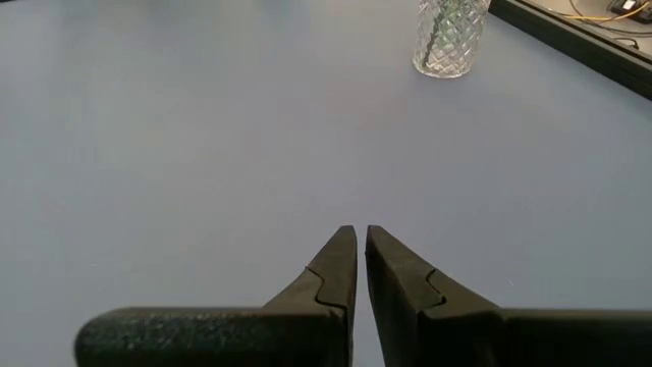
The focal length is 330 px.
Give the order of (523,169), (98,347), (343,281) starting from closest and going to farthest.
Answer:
(98,347), (343,281), (523,169)

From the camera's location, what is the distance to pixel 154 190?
0.228m

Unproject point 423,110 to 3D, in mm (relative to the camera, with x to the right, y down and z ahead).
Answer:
(76, -60, 267)

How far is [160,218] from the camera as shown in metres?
0.211

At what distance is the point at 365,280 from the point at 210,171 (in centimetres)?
17.5

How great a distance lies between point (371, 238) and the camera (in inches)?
3.65

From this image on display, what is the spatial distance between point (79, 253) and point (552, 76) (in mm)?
386

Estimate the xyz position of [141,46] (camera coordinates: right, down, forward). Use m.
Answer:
(-0.212, -0.155, 0.365)

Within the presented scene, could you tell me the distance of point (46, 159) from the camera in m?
0.253

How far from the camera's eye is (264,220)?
0.678ft

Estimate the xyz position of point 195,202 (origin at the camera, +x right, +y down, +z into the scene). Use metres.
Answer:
(-0.090, 0.012, 0.219)

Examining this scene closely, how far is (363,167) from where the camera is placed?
23.1 cm

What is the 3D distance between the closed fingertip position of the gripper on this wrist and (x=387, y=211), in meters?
0.101

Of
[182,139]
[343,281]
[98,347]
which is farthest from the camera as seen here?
[182,139]

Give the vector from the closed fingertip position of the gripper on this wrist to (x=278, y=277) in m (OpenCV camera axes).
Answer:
(-0.039, 0.033, 0.073)

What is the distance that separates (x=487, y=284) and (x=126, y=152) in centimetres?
26.6

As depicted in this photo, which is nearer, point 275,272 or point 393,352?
point 393,352

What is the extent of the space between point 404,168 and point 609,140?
15.2 centimetres

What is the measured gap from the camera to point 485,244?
0.188 metres

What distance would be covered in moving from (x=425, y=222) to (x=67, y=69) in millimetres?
389

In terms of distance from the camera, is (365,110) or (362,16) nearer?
(365,110)

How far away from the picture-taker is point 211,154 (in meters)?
0.247

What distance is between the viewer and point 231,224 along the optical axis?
206mm

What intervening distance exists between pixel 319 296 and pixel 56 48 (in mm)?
474

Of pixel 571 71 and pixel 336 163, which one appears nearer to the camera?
pixel 336 163

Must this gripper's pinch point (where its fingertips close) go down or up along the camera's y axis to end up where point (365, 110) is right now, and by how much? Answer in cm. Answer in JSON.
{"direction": "up", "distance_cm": 8.0}

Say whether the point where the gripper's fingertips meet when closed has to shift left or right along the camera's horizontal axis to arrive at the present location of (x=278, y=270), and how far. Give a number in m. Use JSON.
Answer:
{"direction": "left", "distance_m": 0.040}
